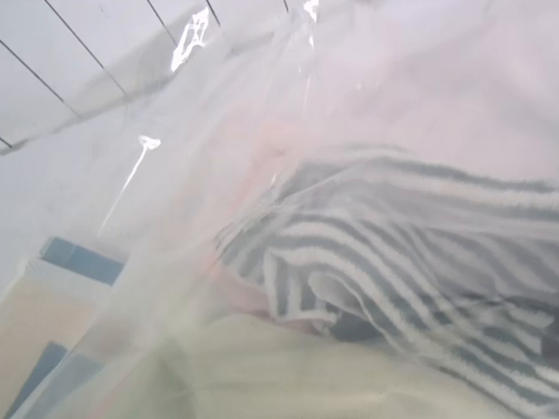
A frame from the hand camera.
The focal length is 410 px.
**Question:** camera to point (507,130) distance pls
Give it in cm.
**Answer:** 34.6 cm or so.

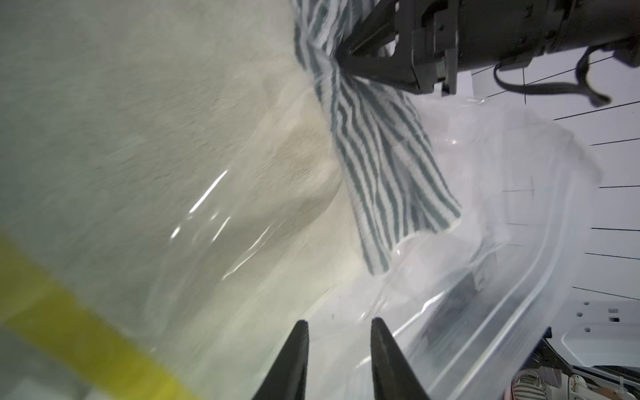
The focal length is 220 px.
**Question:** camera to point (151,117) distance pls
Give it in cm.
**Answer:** 12.4 cm or so.

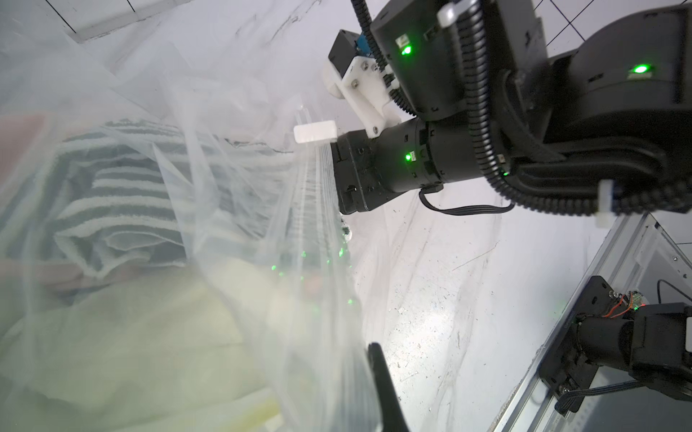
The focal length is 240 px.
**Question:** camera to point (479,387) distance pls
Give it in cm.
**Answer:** 32.4 cm or so.

